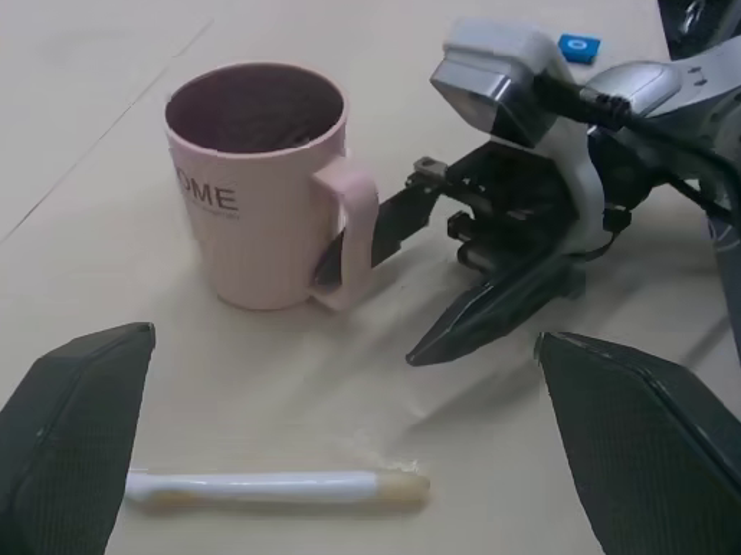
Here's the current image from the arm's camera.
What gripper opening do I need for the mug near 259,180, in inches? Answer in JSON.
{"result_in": 3.1}
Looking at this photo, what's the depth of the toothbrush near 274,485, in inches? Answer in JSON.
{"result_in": 9.1}
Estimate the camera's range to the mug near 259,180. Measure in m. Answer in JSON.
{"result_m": 0.231}
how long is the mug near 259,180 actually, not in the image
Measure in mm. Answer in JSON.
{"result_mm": 116}
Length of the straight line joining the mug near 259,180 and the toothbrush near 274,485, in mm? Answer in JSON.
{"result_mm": 125}
